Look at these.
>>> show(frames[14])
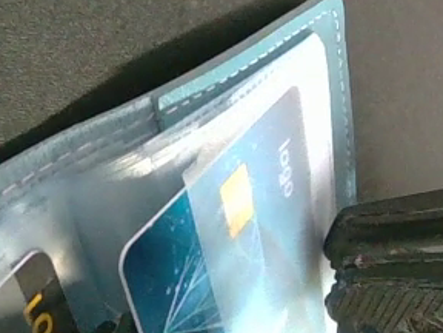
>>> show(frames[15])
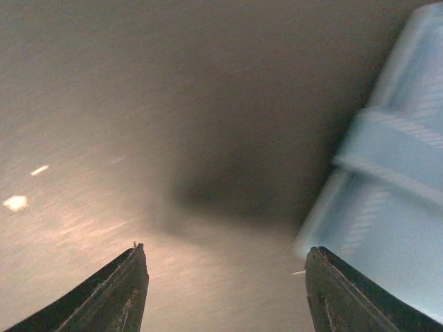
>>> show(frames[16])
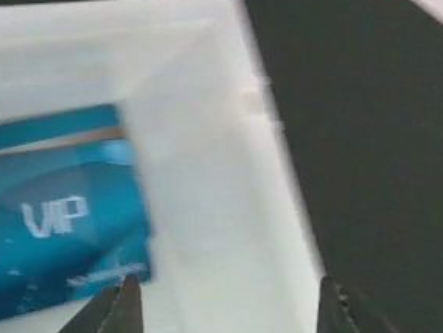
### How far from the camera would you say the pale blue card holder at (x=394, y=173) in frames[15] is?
10.6 centimetres

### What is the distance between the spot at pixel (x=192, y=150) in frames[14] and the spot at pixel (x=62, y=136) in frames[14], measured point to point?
2.0 centimetres

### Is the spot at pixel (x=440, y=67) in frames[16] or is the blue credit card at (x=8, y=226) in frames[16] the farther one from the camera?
the spot at pixel (x=440, y=67) in frames[16]

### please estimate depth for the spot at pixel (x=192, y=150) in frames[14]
9.4 centimetres

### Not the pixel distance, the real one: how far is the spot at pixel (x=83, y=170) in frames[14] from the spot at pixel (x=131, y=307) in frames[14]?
2.0 centimetres

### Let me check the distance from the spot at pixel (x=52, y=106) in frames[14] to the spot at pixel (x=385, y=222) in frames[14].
7.7 centimetres

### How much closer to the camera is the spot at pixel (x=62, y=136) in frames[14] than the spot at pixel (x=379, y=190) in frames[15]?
2.2 centimetres

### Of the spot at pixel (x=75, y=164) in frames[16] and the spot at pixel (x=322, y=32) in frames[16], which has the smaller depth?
the spot at pixel (x=75, y=164) in frames[16]

